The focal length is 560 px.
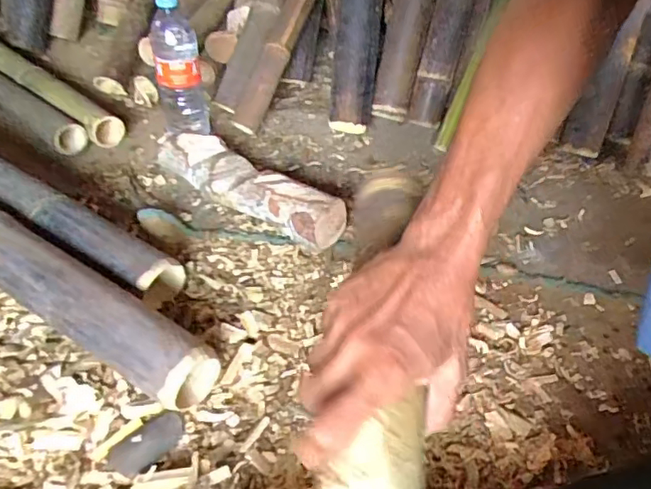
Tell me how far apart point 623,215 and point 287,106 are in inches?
24.66

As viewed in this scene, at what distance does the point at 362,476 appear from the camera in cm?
32.5

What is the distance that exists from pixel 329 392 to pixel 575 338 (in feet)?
1.296

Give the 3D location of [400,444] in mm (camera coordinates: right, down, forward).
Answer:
(46, 121, 341)

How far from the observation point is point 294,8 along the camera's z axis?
1011 mm

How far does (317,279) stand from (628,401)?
1.282 ft

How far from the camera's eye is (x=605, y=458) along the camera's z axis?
1.716ft

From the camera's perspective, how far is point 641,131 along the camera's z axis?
0.815 m

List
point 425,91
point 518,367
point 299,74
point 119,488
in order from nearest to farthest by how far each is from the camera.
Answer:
point 119,488
point 518,367
point 425,91
point 299,74

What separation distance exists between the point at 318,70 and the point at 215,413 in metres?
0.764

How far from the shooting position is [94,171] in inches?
36.85

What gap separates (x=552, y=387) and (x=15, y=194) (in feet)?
2.235

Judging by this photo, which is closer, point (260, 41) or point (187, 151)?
point (187, 151)

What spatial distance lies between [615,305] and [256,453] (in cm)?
45.0

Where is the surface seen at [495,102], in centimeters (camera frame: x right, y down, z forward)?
(11.4, -9.6, 36.2)

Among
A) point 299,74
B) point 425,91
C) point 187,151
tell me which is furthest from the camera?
point 299,74

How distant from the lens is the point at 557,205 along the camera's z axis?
80.3cm

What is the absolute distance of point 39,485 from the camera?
556mm

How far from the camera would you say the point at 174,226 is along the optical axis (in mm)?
795

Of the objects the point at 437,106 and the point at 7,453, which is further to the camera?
the point at 437,106

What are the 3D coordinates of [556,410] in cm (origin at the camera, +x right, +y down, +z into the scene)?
(24.3, 17.4, 56.4)

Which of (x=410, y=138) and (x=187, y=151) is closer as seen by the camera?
(x=187, y=151)

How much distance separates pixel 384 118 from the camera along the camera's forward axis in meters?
0.968
